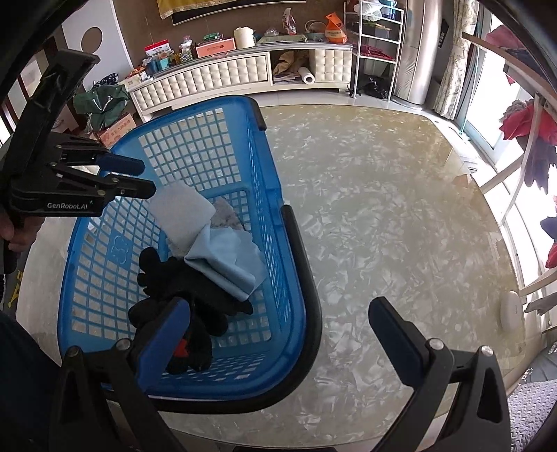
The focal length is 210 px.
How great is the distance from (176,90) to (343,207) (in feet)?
5.465

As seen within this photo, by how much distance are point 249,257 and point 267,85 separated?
153.0 centimetres

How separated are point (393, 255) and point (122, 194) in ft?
0.953

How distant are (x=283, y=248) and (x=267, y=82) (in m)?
1.607

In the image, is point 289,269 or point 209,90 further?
point 209,90

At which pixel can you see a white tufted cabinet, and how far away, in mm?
(226,77), 1177 mm

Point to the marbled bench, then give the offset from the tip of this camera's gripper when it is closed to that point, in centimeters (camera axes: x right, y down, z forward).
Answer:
(383,209), offset (14.0, -7.6, 13.8)

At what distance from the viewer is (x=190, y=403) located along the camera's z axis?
0.067m

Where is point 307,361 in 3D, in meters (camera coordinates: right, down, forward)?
(0.011, 0.049, 0.075)

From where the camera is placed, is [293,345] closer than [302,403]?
Yes

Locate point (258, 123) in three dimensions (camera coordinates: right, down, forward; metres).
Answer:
(-0.018, -0.095, 0.159)

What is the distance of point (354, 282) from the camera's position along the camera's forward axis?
22.2cm

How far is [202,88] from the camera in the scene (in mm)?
1231

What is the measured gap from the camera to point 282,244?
0.334ft

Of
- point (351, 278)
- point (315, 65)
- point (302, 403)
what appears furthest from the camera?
point (315, 65)

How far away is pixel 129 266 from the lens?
0.611ft

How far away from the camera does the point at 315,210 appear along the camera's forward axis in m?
0.272

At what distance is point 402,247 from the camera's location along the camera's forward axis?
238 mm

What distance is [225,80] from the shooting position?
1203 mm
